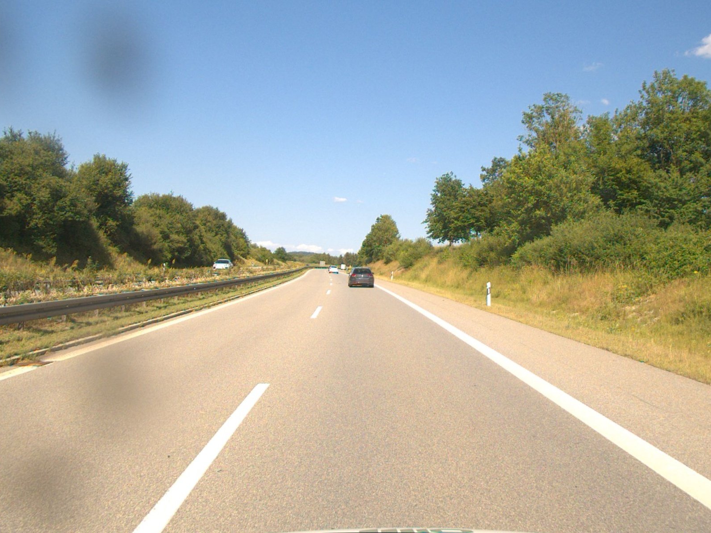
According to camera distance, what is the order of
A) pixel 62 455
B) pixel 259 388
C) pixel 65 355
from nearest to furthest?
pixel 62 455
pixel 259 388
pixel 65 355

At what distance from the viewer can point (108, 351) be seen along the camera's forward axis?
1273cm

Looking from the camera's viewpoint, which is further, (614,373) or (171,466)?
(614,373)

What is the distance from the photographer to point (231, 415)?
7.28 m

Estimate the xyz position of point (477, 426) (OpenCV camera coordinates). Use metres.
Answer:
(1.17, 1.46, 6.84)

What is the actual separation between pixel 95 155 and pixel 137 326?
217ft

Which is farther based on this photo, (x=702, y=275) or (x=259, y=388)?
(x=702, y=275)

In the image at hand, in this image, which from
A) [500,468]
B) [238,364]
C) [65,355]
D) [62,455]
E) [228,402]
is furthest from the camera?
[65,355]

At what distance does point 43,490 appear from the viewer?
499cm

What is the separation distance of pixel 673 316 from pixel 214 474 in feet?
59.2

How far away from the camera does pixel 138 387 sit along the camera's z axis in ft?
30.1

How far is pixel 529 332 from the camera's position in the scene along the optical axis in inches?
657

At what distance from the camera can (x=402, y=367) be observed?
1073cm

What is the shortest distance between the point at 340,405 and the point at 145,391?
257 cm

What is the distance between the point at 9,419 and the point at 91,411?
759mm

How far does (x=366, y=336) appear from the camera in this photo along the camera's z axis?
50.7ft

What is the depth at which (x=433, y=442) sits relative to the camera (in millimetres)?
6122

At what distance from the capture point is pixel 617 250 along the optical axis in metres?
31.0

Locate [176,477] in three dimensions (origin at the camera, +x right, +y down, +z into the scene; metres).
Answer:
(-1.29, 1.45, 5.22)

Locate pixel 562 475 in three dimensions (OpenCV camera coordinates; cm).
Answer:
(154, 148, 532)

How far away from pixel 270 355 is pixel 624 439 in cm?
709

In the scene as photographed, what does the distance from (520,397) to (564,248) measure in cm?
2837

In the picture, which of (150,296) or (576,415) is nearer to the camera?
(576,415)
